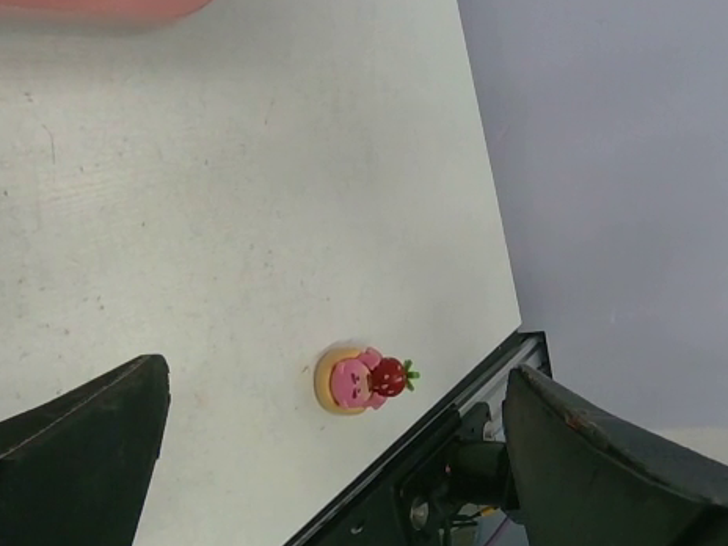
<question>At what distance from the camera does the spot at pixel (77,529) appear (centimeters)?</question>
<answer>9.9 centimeters.</answer>
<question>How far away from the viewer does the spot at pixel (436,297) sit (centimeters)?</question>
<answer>64.2 centimeters.</answer>
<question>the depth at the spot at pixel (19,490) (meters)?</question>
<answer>0.082 meters.</answer>
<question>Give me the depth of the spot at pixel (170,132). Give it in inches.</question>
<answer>15.2 inches.</answer>
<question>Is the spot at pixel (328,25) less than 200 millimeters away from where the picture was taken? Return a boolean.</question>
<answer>False</answer>
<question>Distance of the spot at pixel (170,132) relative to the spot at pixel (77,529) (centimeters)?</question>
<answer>32.2 centimeters.</answer>
